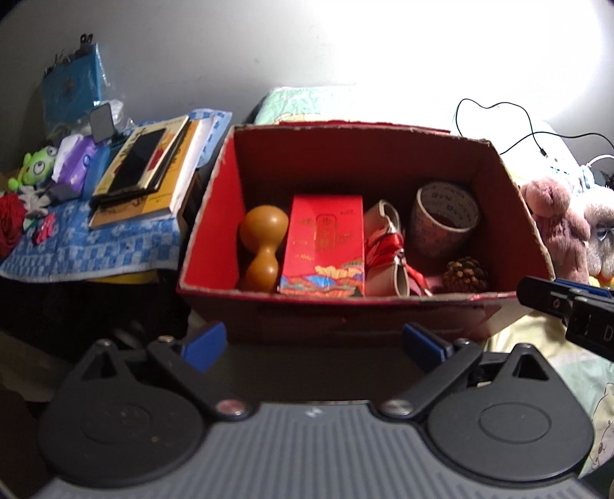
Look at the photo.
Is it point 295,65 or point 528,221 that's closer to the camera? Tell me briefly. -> Point 528,221, by the look of it.
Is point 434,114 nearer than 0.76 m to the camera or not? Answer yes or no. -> yes
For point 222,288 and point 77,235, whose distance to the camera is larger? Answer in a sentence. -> Point 77,235 is the more distant one.
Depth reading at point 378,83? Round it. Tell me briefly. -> About 0.56 m from the camera.
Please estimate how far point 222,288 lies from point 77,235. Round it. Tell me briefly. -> Around 0.36 m.
